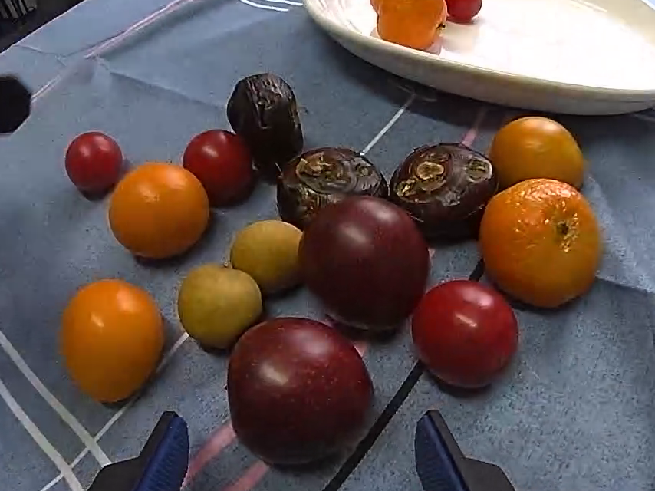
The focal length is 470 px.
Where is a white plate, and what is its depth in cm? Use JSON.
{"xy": [558, 39], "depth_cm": 24.1}
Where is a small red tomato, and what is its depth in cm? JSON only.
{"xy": [464, 330], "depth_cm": 12.3}
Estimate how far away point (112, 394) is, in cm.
13.9
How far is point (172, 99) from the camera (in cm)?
25.2
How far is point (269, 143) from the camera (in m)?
0.181
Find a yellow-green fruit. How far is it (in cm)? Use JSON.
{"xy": [217, 299], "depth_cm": 14.2}
